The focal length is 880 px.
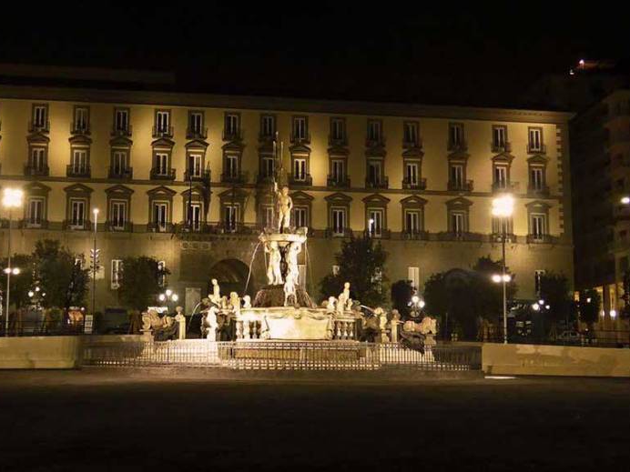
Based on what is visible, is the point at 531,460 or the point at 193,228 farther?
the point at 193,228

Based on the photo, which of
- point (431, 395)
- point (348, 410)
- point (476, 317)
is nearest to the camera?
point (348, 410)

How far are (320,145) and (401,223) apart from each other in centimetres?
1008

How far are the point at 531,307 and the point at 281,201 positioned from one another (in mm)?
46419

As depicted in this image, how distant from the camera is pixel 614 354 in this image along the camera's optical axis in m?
32.8

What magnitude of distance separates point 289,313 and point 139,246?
1702 inches

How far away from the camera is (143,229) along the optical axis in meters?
74.1

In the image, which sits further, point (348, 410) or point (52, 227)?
point (52, 227)

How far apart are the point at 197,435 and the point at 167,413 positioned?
3293 millimetres

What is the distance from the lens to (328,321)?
33.0 m

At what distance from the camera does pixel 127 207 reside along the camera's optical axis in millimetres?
74350

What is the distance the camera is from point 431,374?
27.7 metres

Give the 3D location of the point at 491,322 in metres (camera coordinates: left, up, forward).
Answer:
(-14.06, -6.92, 71.37)

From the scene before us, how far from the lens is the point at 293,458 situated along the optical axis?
36.6ft

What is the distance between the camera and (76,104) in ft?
245

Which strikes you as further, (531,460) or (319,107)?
(319,107)

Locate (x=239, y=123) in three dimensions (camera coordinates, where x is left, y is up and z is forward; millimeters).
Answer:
(6673, 10029, 77862)

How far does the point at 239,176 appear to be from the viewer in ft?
253

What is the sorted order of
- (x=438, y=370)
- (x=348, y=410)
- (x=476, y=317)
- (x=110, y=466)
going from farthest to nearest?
(x=476, y=317) → (x=438, y=370) → (x=348, y=410) → (x=110, y=466)

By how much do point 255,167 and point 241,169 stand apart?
1295 mm

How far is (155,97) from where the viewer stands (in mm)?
75978

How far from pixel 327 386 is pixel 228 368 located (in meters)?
3.66

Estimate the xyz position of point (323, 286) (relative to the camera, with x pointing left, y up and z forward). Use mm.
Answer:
(-694, -4104, 72303)
